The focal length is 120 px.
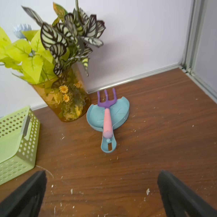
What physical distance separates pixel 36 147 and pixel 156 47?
542mm

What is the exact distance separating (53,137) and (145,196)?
1.043 ft

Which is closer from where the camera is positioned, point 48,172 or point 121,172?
point 121,172

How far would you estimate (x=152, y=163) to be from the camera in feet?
0.919

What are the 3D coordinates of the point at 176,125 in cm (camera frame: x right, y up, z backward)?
(17.1, -4.2, -32.9)

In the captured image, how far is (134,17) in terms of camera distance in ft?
1.350

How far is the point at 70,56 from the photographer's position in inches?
11.97

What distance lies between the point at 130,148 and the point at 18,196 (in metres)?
0.279

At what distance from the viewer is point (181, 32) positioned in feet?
1.509

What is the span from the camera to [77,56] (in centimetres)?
27.7

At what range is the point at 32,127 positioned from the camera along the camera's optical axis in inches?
15.69

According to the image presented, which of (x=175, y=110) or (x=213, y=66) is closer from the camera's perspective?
(x=175, y=110)

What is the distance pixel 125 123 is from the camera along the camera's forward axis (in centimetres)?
37.5

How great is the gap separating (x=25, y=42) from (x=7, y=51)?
41 mm

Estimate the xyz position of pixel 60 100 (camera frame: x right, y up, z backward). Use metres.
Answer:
(-0.156, 0.024, -0.377)

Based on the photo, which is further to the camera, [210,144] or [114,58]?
[114,58]

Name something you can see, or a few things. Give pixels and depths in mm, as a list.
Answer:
- round blue dish (121, 111): 401 mm

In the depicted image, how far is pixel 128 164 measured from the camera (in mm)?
290
